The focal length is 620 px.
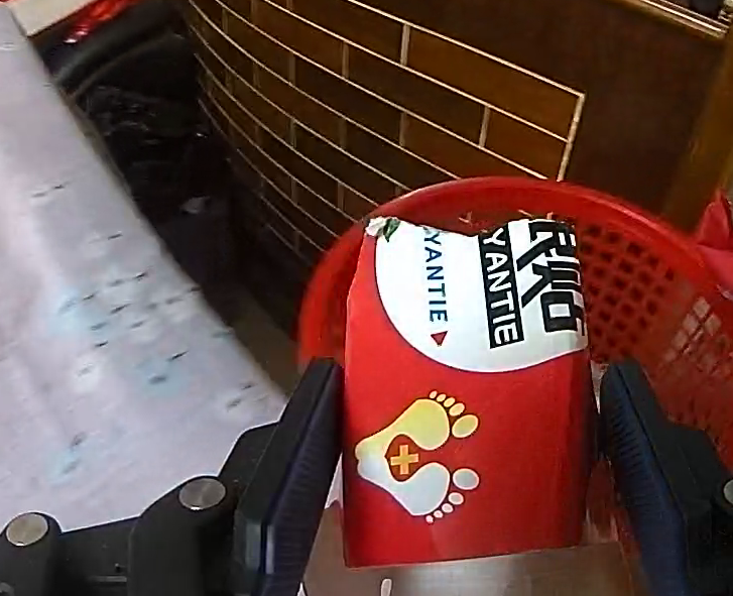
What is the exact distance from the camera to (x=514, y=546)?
9.4 centimetres

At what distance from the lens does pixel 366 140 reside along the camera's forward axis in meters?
0.75

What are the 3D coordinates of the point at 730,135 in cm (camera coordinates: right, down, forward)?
(29.0, -12.6, 42.3)

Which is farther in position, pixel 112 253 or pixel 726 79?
pixel 726 79

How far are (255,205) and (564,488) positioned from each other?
1.03m

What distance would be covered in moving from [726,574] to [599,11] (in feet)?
1.61

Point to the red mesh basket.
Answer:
(669, 337)

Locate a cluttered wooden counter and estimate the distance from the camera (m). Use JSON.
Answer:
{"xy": [430, 67], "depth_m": 0.613}

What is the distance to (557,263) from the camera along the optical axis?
10.7 centimetres

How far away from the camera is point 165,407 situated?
0.26 meters

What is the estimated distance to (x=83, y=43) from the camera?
943 mm

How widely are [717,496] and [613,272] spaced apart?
27.5 centimetres

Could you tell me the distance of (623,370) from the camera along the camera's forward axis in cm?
10.3

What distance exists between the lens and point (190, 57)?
106.1 centimetres

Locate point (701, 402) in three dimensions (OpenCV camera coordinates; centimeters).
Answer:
(16.2, 5.7, 27.2)

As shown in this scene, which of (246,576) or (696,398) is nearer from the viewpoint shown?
(246,576)

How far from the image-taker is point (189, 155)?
39.83 inches

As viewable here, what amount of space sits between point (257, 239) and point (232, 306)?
150 mm

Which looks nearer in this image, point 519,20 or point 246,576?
point 246,576
